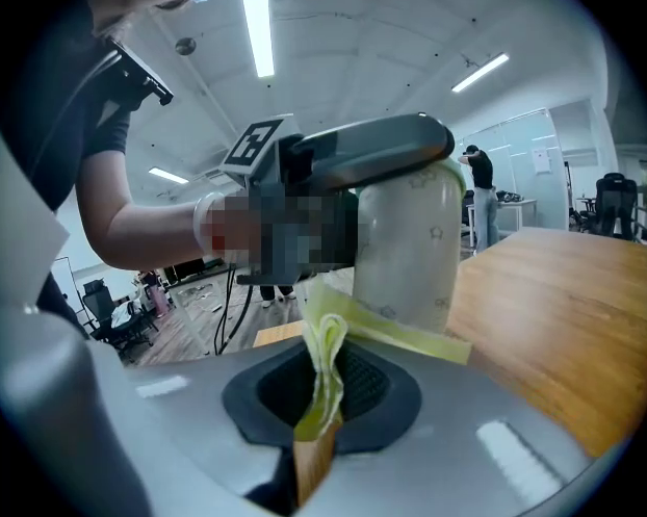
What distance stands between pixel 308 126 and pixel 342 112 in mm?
1000

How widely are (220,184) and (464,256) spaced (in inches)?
247.16

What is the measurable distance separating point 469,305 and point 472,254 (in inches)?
109.56

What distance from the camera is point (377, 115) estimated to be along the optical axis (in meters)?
3.447

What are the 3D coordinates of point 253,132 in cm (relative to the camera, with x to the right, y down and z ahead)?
(-7.3, -13.0, 12.9)

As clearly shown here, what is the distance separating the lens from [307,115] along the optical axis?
315.1 centimetres

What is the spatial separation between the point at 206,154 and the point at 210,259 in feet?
12.563

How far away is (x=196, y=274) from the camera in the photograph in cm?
121.3

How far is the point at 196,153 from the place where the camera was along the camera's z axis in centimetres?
291.8

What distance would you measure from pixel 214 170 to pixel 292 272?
201.89 inches

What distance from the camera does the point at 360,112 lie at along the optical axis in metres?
3.305

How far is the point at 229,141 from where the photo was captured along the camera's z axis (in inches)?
118.43

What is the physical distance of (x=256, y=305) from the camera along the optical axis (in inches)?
90.16

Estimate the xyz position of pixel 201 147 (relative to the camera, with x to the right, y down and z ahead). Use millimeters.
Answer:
(-3011, -2726, 2802)

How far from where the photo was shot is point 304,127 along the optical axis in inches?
140.70

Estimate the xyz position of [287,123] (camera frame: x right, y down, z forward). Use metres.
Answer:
(-0.033, -0.124, 0.116)

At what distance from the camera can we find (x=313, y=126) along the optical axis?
3.618 meters
